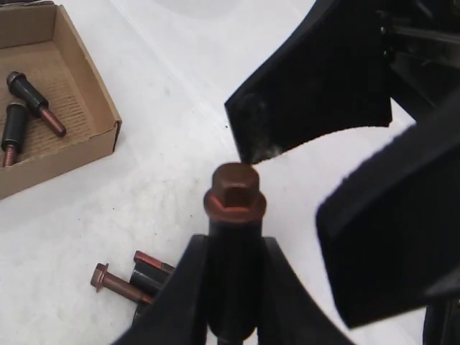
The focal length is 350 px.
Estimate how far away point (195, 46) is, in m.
0.47
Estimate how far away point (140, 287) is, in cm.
27.1
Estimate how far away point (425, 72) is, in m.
0.13
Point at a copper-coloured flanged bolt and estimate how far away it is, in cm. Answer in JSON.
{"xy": [233, 200], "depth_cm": 9.1}
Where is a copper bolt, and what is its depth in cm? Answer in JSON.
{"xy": [103, 278], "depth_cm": 26.1}
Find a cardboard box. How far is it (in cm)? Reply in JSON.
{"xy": [42, 47], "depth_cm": 37.2}
